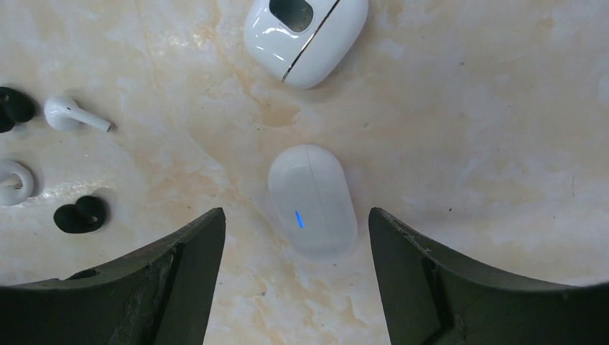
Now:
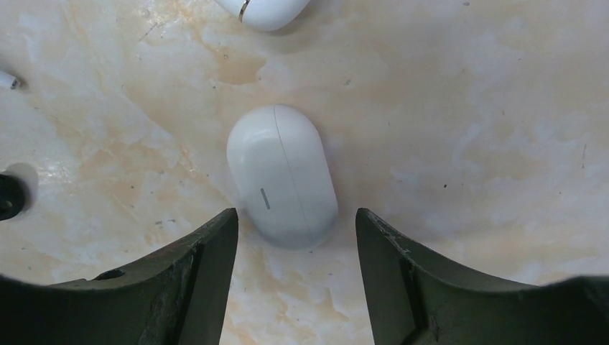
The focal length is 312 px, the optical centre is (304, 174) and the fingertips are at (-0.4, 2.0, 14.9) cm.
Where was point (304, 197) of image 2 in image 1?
[330, 218]
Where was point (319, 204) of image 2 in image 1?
[342, 223]
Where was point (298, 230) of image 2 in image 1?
[324, 245]
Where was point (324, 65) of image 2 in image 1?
[347, 111]
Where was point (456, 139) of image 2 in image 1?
[458, 170]
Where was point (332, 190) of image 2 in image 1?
[352, 212]
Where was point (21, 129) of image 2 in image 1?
[108, 161]
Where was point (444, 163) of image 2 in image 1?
[448, 190]
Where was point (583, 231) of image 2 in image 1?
[579, 252]
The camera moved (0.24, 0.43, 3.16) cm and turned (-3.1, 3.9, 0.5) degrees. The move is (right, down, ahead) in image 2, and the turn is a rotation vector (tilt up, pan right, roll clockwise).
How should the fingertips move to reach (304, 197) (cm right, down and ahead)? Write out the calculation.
In image 1: (330, 218)
Lens distortion: small
Without the rotation = (330, 218) rotated by (3.1, -3.9, -0.5) degrees = (309, 201)
Disparity in x = 309 − 304 = 5 px, too small to triangulate
Estimated depth ≈ 13.4 cm
Right of the camera = (x − centre x) × depth ÷ focal length = (304 − 304) × 13.4 ÷ 312 = 0.0 cm
Down from the camera = (y − centre y) × depth ÷ focal length = (197 − 174) × 13.4 ÷ 312 = 1.0 cm
From the fingertips = (right, down, depth) − fingertips = (0.0, 1.0, 13.4) − (-0.4, 2.0, 14.9) = (0.4, -1.0, -1.5) cm
Between the fingers? no
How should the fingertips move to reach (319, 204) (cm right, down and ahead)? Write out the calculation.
In image 1: (342, 223)
Lens distortion: small
Without the rotation = (342, 223) rotated by (3.1, -3.9, -0.5) degrees = (321, 205)
Disparity in x = 321 − 319 = 2 px, too small to triangulate
Estimated depth ≈ 13.7 cm
Right of the camera = (x − centre x) × depth ÷ focal length = (319 − 304) × 13.7 ÷ 312 = 0.7 cm
Down from the camera = (y − centre y) × depth ÷ focal length = (204 − 174) × 13.7 ÷ 312 = 1.3 cm
From the fingertips = (right, down, depth) − fingertips = (0.7, 1.3, 13.7) − (-0.4, 2.0, 14.9) = (1.1, -0.7, -1.2) cm
Between the fingers? maybe
